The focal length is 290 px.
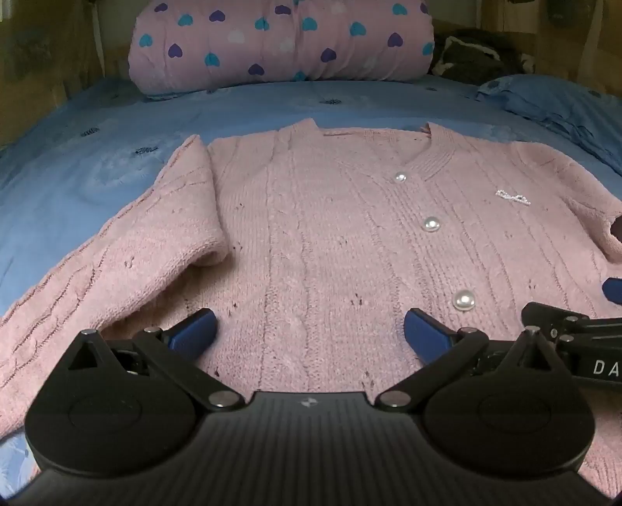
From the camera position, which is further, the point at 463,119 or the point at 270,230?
the point at 463,119

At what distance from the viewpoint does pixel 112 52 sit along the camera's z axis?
94.6 centimetres

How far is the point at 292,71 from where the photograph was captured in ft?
2.135

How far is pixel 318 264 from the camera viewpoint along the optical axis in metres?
0.167

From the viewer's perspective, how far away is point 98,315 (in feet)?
0.384

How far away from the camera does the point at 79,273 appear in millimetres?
144

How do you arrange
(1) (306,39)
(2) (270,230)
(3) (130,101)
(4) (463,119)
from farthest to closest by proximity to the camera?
(3) (130,101), (1) (306,39), (4) (463,119), (2) (270,230)

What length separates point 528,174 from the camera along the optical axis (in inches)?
10.34

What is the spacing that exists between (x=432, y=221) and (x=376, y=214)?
0.041 m

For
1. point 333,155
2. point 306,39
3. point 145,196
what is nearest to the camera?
point 145,196

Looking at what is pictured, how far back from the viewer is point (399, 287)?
0.151 metres

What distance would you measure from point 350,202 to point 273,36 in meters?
0.604

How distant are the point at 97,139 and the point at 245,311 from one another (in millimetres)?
570

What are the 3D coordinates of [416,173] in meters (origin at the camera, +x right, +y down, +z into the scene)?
(0.097, -0.066, 0.252)

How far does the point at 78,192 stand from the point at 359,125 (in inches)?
15.07

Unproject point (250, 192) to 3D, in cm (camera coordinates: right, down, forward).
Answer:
(-5.1, -4.3, 23.5)

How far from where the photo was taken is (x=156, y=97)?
677 mm

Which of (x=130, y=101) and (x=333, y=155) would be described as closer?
(x=333, y=155)

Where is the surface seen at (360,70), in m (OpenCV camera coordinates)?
(0.128, -0.456, 0.659)

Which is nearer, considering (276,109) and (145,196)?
(145,196)

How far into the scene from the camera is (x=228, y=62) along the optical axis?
606mm

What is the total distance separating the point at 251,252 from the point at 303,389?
0.308 ft

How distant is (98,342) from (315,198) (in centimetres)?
18.2
